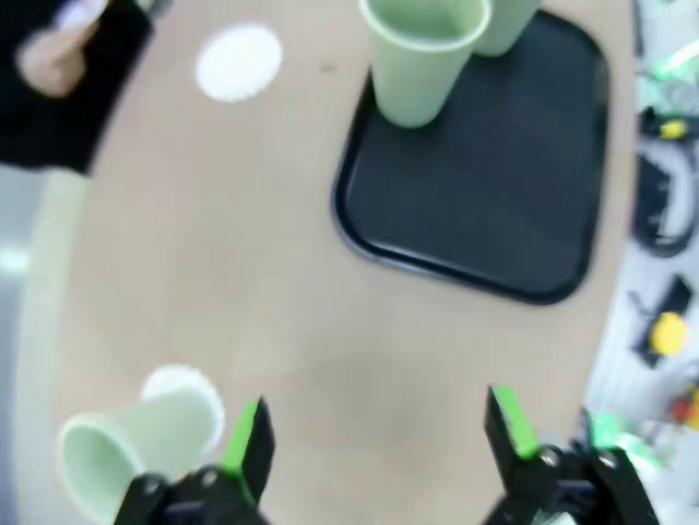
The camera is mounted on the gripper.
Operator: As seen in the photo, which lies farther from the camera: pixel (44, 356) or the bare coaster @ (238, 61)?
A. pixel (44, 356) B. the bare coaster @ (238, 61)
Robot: A. pixel (44, 356)
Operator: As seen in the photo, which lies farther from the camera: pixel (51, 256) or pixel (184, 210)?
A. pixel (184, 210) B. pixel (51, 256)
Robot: B. pixel (51, 256)
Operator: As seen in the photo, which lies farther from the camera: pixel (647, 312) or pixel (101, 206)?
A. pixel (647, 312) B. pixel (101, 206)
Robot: A. pixel (647, 312)
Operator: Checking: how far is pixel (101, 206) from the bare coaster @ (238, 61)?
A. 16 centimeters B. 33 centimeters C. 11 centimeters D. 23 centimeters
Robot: D. 23 centimeters
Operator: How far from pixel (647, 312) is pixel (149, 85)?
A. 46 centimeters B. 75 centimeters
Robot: B. 75 centimeters
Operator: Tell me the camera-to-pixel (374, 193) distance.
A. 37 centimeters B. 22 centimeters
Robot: A. 37 centimeters
